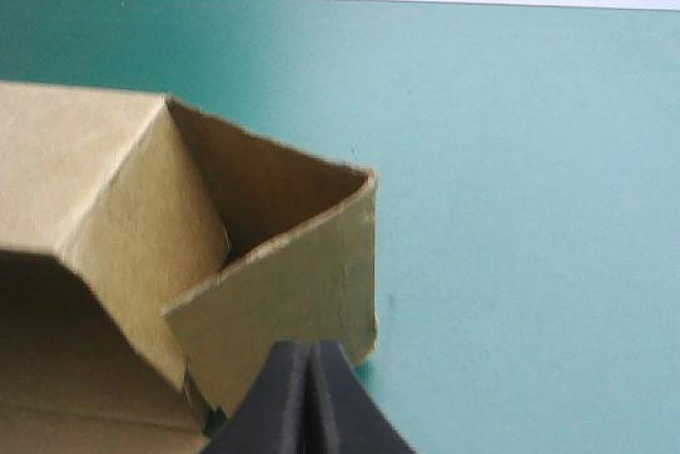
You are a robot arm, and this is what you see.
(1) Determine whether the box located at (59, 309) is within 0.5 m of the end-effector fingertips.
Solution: yes
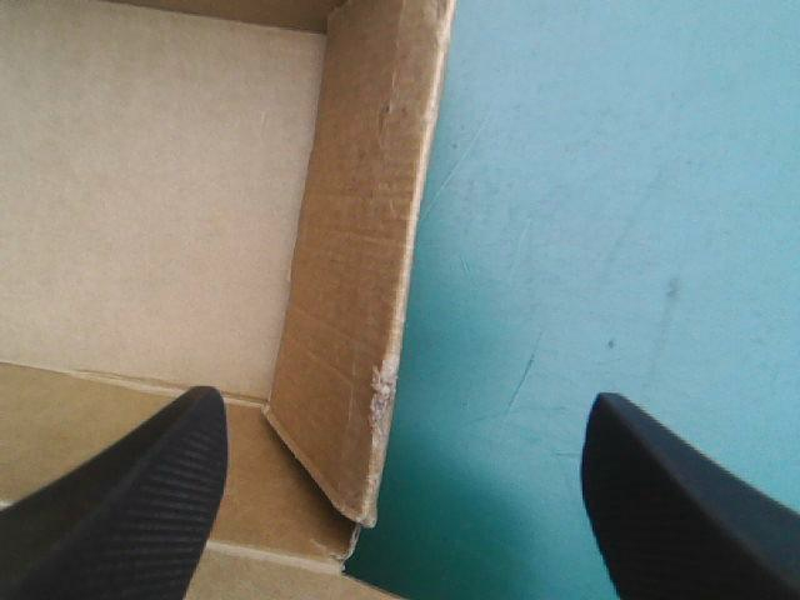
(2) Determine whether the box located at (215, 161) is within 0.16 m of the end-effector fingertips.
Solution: no
